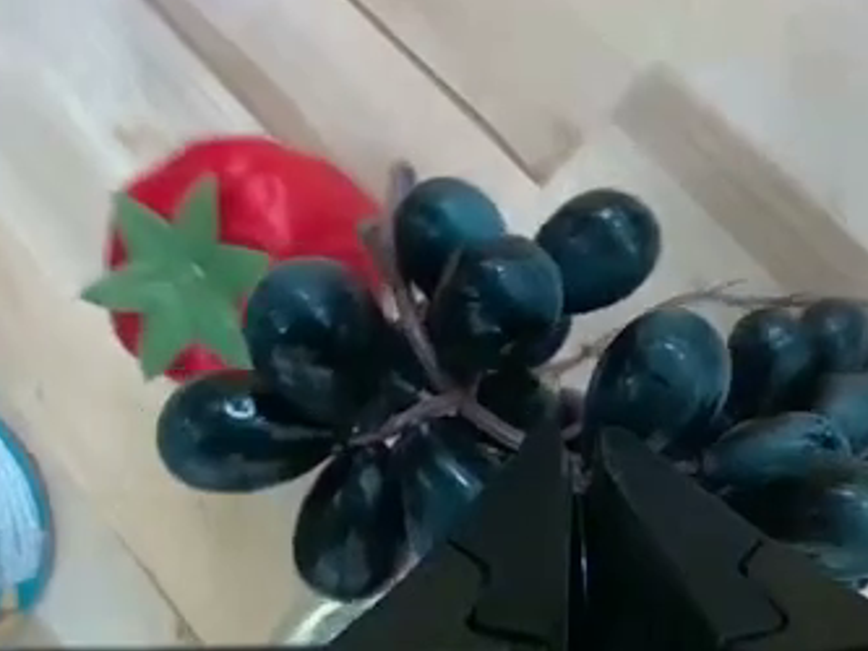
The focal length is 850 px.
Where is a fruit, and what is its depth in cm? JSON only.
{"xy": [238, 443], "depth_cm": 11.3}
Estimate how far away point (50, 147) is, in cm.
26.8
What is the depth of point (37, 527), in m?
0.273
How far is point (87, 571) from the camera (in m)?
0.277
